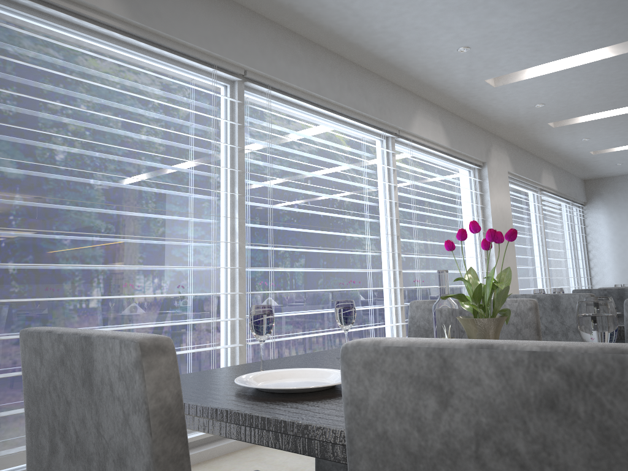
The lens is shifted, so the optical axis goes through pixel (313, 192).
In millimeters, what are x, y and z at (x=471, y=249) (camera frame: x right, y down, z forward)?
(1660, 602, 5722)

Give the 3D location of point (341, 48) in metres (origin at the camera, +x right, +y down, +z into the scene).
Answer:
(0.20, -1.04, 3.90)

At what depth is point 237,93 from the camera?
327cm

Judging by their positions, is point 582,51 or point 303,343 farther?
point 582,51

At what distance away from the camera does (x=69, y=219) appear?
8.01 ft

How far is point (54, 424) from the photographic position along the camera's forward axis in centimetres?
70

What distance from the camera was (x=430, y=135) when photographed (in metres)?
4.97

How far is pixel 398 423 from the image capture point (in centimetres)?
42

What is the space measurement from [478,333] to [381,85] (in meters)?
3.67

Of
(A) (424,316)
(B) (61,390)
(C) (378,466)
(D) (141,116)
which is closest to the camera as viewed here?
(C) (378,466)

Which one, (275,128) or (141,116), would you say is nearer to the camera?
(141,116)

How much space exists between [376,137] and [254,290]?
1.85 m

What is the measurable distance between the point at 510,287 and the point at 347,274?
2808 millimetres

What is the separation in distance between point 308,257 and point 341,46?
4.97ft

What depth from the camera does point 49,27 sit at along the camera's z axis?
8.18 ft

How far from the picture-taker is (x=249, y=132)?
340 cm

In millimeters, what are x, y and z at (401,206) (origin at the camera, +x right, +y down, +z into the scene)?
(761, 123, 4722)

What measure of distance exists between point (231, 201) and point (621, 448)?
9.52 feet

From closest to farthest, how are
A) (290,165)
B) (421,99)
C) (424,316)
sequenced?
(424,316) → (290,165) → (421,99)

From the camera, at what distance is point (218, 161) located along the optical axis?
125 inches

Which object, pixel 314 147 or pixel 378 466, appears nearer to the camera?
pixel 378 466

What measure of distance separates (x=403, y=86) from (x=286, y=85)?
1.49m

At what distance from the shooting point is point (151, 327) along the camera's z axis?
2.69m
